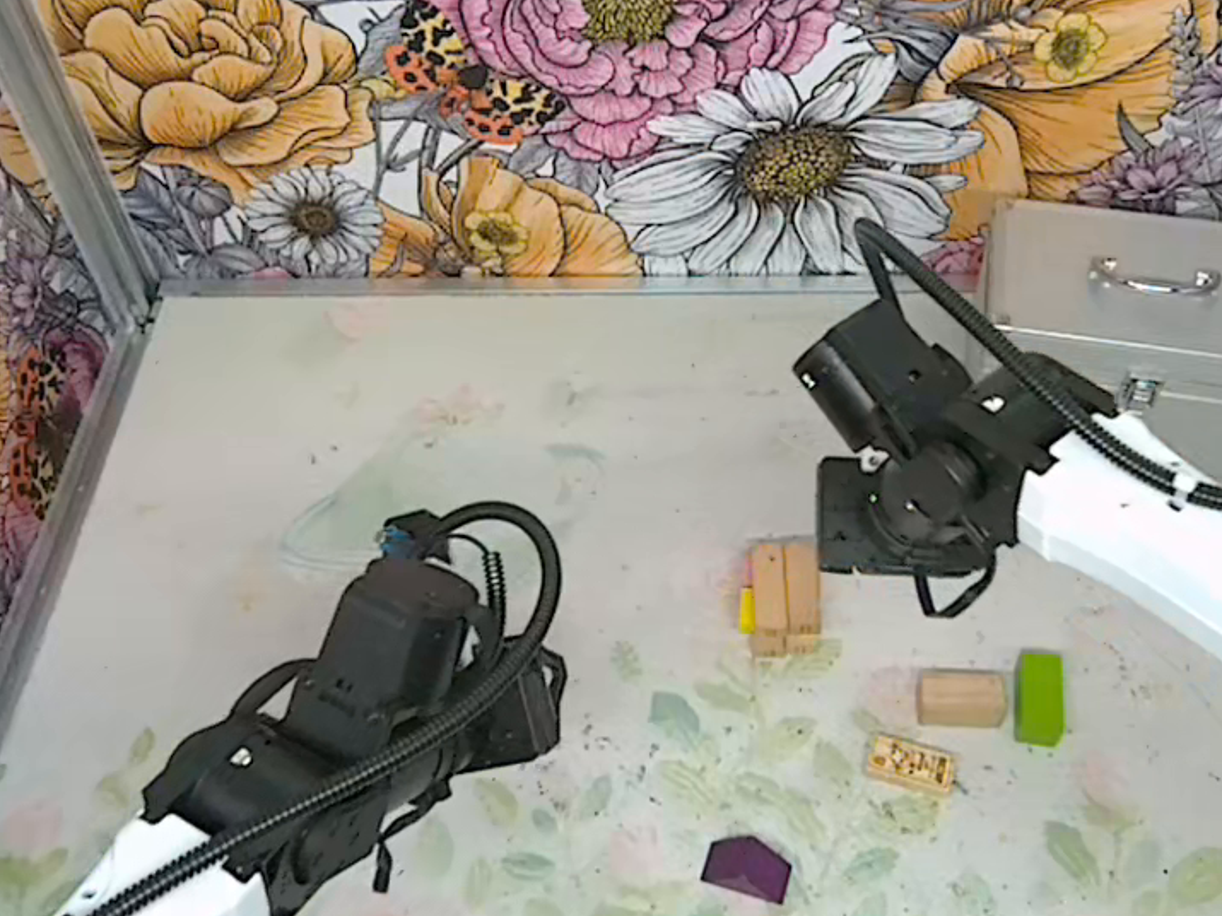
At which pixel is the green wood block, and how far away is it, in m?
(1041, 682), 0.945 m
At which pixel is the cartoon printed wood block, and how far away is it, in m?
(913, 766), 0.917 m
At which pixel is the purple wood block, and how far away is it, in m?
(756, 870), 0.877 m
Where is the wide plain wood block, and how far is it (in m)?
(947, 698), 0.935 m
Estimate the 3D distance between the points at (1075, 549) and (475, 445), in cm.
65.4
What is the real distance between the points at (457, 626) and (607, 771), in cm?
34.9
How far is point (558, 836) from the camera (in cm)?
90.3
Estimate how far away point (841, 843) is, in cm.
89.6
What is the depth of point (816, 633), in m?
0.970
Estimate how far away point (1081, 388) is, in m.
0.607
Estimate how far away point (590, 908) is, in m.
0.866
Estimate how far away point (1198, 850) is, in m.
0.894
